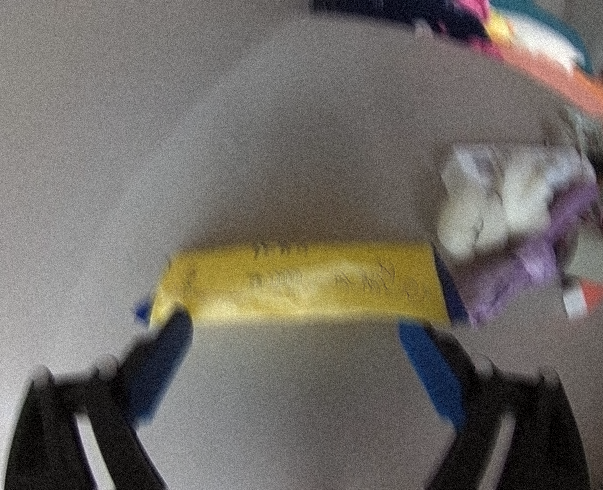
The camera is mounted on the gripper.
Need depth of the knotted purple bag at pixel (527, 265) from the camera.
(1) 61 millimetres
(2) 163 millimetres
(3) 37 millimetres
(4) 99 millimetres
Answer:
4
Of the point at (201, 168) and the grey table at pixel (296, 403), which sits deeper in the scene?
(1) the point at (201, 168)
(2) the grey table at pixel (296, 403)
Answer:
1
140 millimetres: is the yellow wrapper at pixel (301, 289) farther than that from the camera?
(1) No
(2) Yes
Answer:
1
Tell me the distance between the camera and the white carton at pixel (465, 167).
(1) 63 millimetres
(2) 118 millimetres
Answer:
2
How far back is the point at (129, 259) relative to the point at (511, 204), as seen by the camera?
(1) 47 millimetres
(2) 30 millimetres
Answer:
1
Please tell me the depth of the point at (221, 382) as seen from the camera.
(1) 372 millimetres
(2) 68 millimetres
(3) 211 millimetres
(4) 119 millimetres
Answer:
4
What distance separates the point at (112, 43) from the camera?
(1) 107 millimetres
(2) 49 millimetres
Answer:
1
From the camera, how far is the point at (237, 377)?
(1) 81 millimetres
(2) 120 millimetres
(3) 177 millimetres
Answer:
2
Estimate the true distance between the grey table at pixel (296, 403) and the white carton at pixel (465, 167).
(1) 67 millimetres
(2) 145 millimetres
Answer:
2
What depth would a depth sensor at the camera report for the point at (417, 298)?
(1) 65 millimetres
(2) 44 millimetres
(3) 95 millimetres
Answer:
3
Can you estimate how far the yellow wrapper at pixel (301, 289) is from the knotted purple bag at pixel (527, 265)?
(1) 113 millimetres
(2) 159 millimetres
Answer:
1
